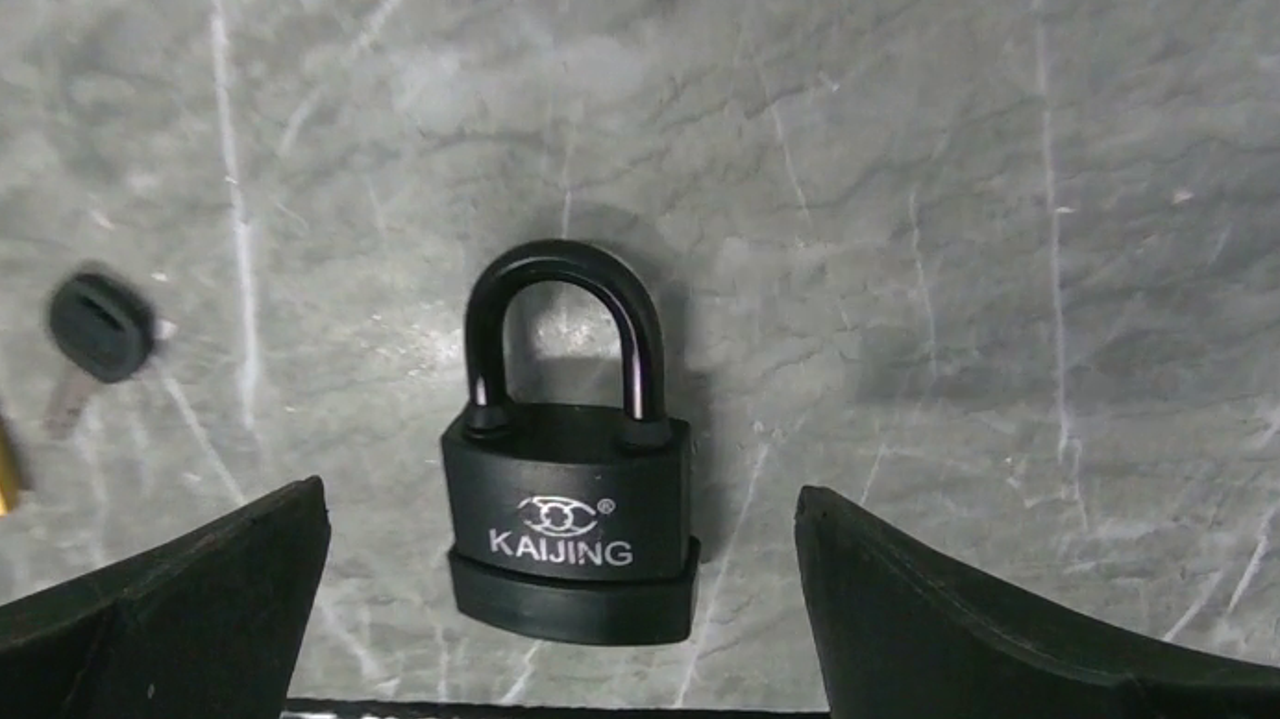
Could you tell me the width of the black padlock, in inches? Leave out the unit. 2.1
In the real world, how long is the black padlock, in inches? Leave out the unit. 3.4
